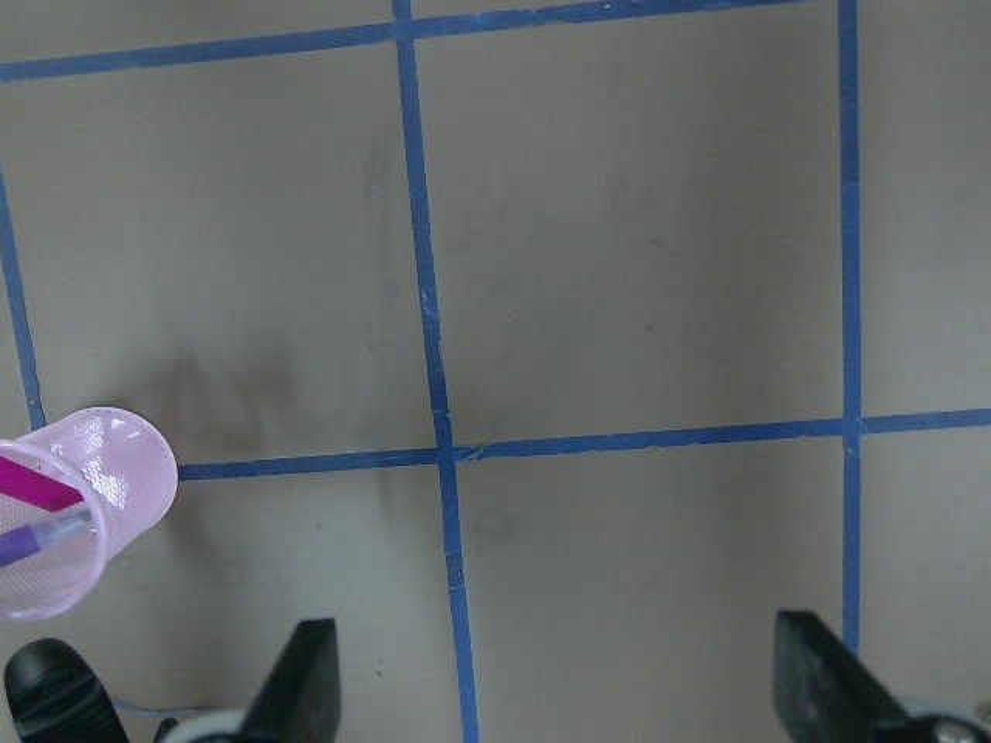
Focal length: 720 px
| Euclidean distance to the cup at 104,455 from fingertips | 309 millimeters |
